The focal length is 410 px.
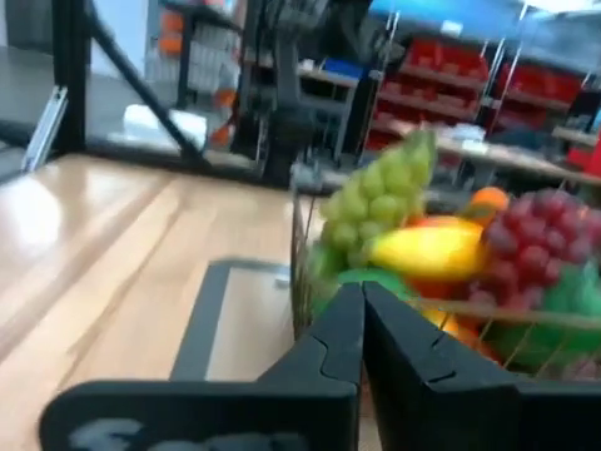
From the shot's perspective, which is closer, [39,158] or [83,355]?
[83,355]

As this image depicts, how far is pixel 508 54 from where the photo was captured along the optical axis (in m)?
4.502

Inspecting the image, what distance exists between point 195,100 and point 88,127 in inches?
84.80

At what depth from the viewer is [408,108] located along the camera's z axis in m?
4.393

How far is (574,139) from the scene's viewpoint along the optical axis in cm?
334.5

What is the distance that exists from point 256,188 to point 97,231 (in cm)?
30.8

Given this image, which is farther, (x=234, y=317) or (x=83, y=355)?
(x=234, y=317)

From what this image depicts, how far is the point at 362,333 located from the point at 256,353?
0.282m

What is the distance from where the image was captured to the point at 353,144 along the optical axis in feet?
15.030

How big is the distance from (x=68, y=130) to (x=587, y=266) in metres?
0.750

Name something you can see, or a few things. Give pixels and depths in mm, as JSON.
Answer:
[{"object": "filled basket", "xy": [467, 295], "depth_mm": 259}]

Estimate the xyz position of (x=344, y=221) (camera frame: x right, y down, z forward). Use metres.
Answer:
(0.034, -0.003, 0.303)

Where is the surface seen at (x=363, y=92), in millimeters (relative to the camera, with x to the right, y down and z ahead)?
(695, -1456, 4392)

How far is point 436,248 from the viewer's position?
0.257m

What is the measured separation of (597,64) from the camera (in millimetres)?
4445

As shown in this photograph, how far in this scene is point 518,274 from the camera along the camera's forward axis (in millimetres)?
240

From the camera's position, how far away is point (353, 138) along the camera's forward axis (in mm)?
4556

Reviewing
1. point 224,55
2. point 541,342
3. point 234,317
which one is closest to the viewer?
point 541,342
